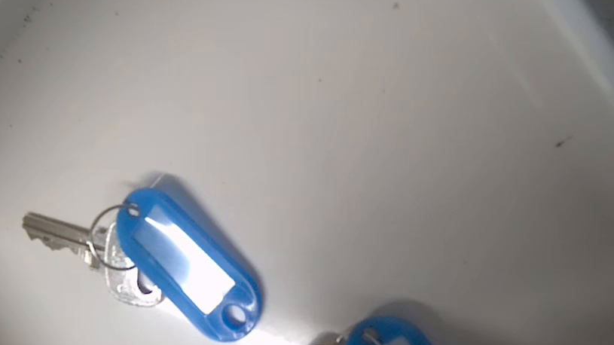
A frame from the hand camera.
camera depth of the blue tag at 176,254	14.1 centimeters
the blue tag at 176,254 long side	4.8 centimeters
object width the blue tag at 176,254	2.0 centimeters
